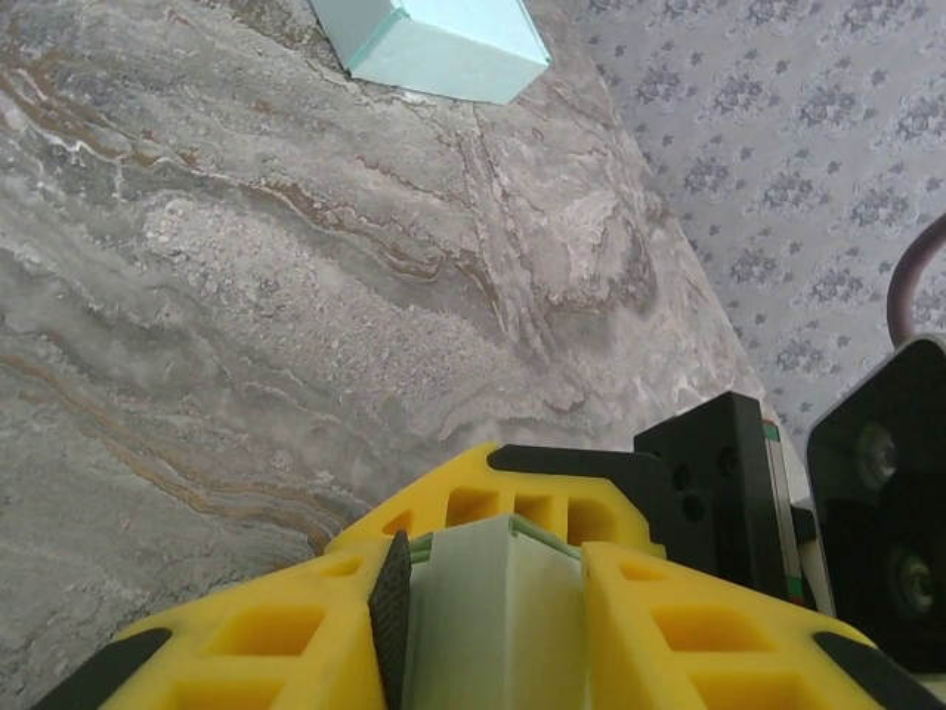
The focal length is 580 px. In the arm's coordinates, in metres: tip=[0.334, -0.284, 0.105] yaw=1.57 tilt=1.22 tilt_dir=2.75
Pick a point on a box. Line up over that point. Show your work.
Box: pixel (501, 621)
Where the gripper would land: (488, 574)
Error right in the picture: about -0.009 m (as if seen from straight overhead; perspective puts the point's pixel right of the landing spot)
Error up in the picture: about -0.010 m
Picture right, in the arm's axes = (cos(yaw), sin(yaw)) = (cos(1.57), sin(1.57)) = (0.001, 1.000)
Picture up, in the arm's axes = (-sin(yaw), cos(yaw)) = (-1.000, 0.001)
Move = error right * picture right + error up * picture up = -0.009 * (0.001, 1.000) + (-0.010) * (-1.000, 0.001) = (0.010, -0.009) m
Goal = tip + move = (0.334, -0.284) + (0.010, -0.009) = (0.344, -0.293) m
Distance to move = sqrt(0.010^2 + (-0.009)^2) = 0.013 m
Lined up before the move (within 0.02 m)? 0.013 < 0.02, so yes
